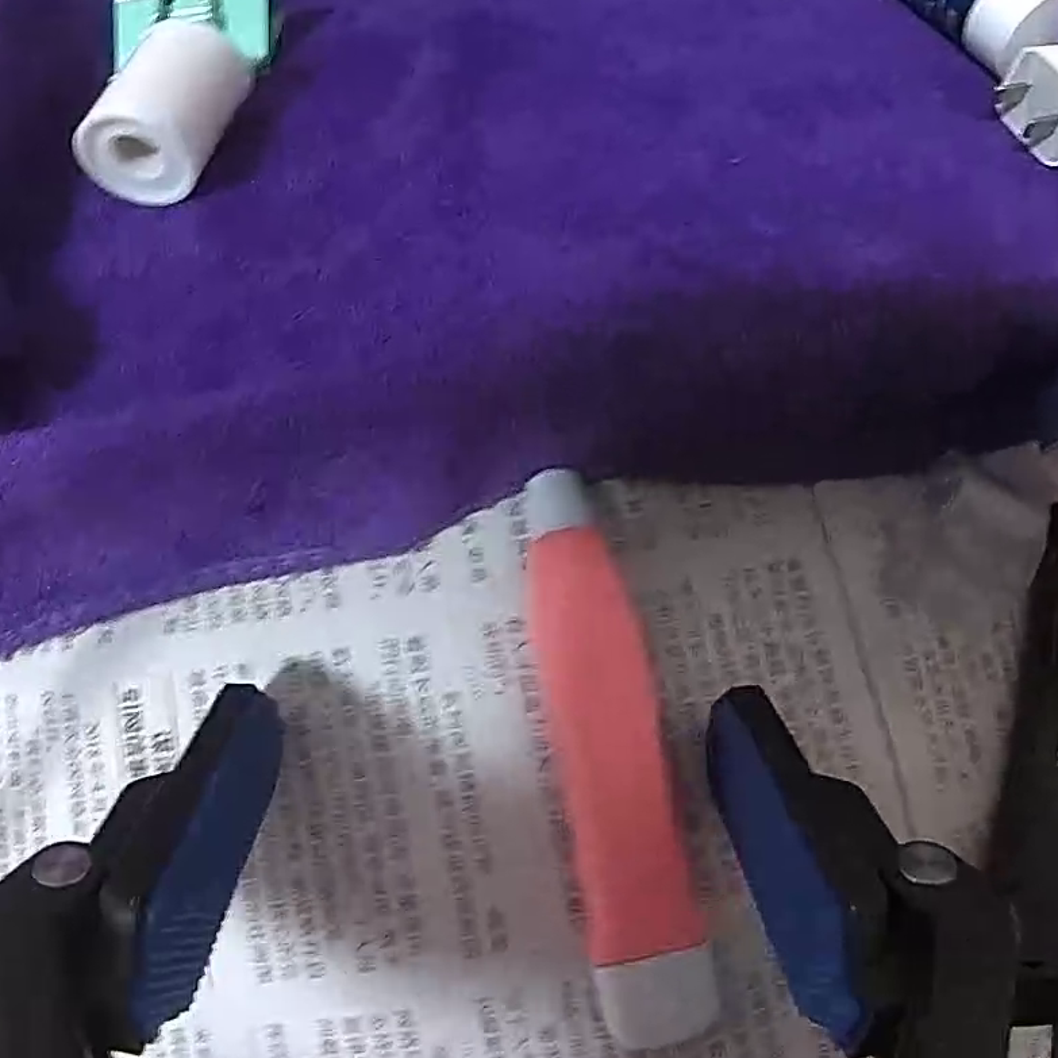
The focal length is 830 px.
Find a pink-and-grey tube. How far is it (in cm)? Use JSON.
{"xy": [614, 765], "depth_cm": 11.0}
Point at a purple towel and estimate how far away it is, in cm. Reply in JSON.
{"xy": [506, 197], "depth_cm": 16.0}
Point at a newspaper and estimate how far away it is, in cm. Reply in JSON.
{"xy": [262, 1034], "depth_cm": 10.0}
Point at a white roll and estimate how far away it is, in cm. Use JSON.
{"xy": [161, 115], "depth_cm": 14.3}
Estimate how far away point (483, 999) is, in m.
0.104
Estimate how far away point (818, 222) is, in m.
0.159
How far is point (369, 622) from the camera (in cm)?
13.0
